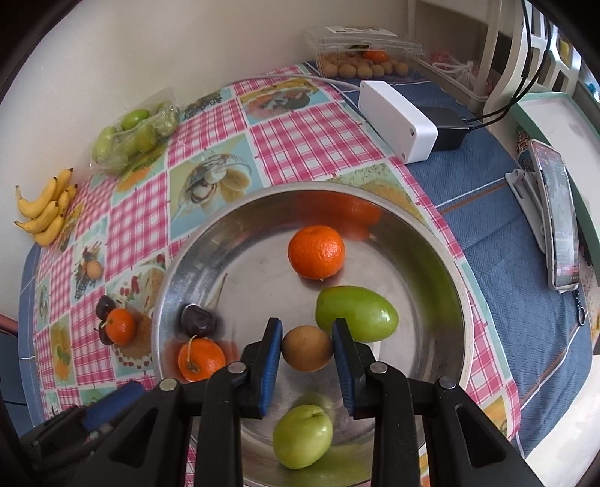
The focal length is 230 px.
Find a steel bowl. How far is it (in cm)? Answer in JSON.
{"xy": [232, 268], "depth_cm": 19.3}
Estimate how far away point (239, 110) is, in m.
0.279
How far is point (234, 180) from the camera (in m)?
0.231
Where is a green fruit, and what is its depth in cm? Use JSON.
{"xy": [371, 318], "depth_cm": 13.3}
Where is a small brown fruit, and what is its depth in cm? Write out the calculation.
Position in the image: (307, 347)
Edges: (285, 335), (328, 361)
Apparent size = √((328 − 285)² + (361 − 335)²) = 50 px
True size ≈ 2.6 cm
Depth = focal length × true size / apparent size = 230 × 2.6 / 50 = 12.0 cm
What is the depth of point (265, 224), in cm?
19.1
